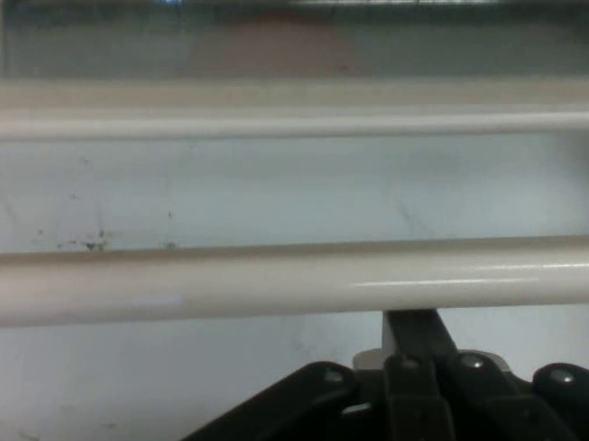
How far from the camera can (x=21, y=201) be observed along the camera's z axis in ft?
1.14

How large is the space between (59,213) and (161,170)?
0.178 feet

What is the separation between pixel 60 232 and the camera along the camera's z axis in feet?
1.11

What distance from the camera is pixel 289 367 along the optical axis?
0.31 meters

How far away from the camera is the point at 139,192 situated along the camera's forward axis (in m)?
0.35

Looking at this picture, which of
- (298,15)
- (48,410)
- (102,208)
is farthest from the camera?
(298,15)

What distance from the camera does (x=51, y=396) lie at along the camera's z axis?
11.61 inches

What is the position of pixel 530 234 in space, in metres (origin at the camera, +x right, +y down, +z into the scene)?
(0.119, 0.007, 0.355)

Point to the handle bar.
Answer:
[299,279]

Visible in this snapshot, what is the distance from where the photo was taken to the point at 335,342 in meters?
0.32

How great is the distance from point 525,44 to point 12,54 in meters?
0.29

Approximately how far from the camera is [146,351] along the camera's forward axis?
0.31 m

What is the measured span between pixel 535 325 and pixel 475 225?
0.06 m

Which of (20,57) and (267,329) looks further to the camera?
(20,57)

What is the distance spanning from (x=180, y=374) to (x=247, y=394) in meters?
0.03

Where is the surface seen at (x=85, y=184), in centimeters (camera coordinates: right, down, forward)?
(-10.6, -1.8, 35.6)

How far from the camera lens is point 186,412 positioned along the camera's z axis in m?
0.29

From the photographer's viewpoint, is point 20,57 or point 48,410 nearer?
point 48,410
